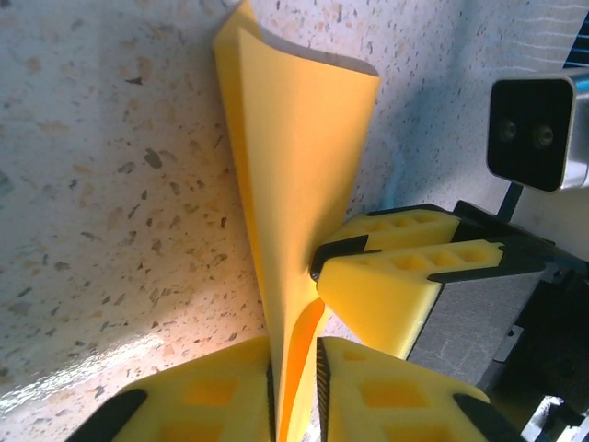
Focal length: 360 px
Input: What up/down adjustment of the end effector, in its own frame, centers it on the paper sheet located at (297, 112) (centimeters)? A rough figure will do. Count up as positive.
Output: 5
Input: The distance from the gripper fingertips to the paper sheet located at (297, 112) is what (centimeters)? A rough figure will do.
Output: 6
